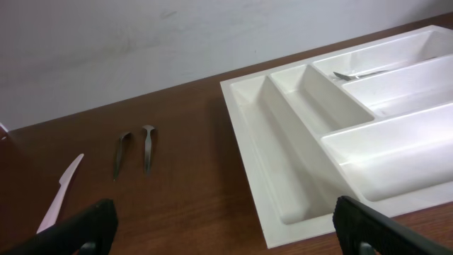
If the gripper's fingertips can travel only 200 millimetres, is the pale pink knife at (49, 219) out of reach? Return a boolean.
True
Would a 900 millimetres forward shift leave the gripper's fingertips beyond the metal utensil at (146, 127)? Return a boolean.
True
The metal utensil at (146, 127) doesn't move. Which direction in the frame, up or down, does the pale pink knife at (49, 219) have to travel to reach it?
up
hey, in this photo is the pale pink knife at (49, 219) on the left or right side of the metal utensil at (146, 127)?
left
